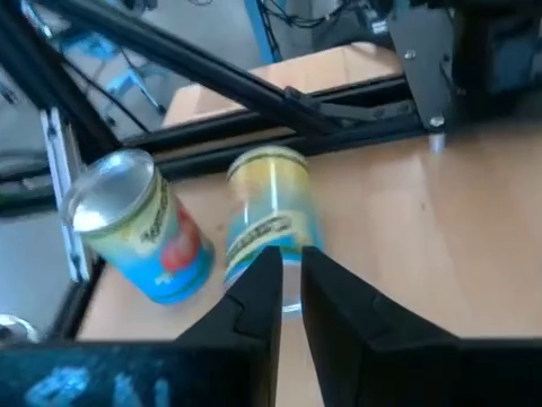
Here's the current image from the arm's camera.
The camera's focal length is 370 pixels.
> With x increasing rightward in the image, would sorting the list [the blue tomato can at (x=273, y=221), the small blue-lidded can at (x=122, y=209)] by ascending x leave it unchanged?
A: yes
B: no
B: no
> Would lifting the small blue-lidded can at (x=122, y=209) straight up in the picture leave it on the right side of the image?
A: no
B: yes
A: no
